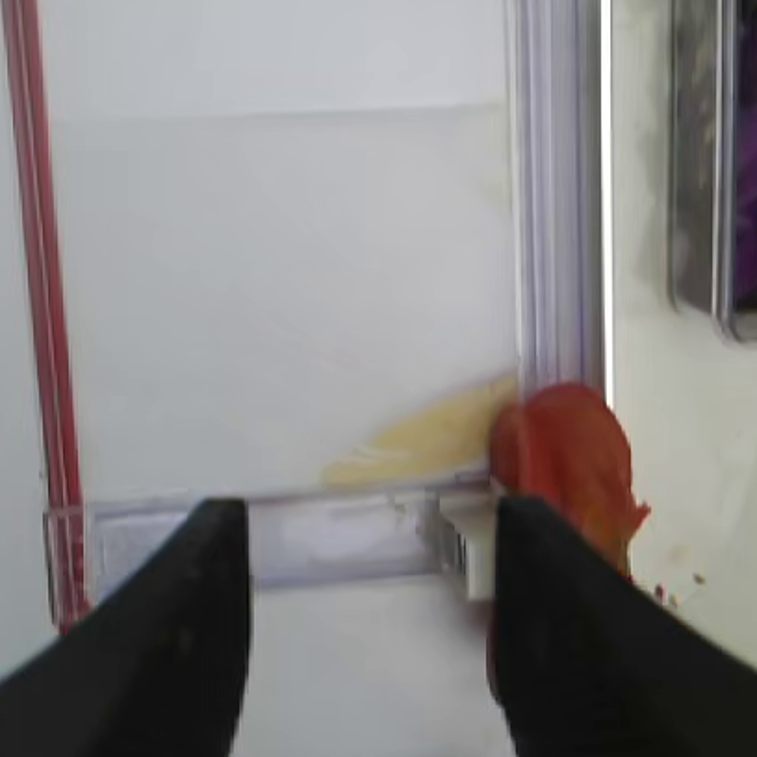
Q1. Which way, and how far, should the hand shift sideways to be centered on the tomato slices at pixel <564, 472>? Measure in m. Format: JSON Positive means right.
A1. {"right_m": 0.063}

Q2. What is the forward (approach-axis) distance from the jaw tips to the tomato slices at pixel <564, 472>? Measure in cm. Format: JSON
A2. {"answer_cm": 14.9}

